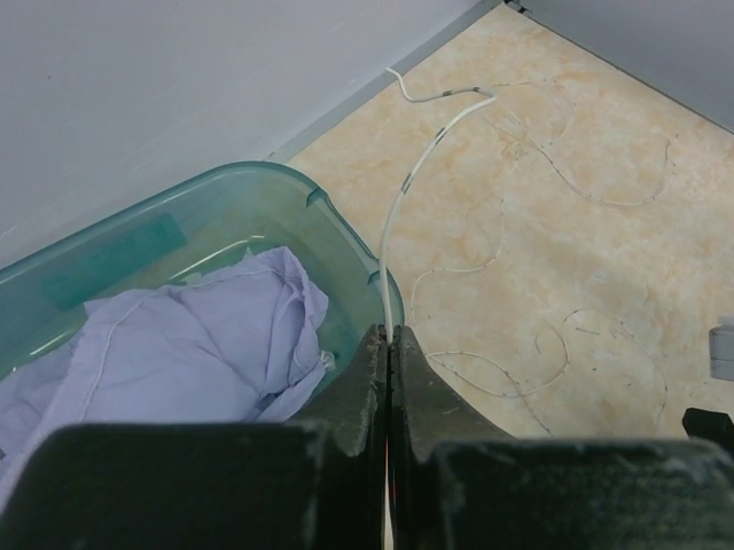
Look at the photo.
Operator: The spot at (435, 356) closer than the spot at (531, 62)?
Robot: yep
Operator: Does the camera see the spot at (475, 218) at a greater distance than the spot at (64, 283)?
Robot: yep
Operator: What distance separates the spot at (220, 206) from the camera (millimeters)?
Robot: 483
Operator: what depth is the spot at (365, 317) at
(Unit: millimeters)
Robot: 438
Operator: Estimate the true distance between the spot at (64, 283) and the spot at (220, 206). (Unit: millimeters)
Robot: 149
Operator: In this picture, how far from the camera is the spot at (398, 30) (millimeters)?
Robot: 646
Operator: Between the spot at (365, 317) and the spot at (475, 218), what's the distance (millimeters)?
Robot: 191
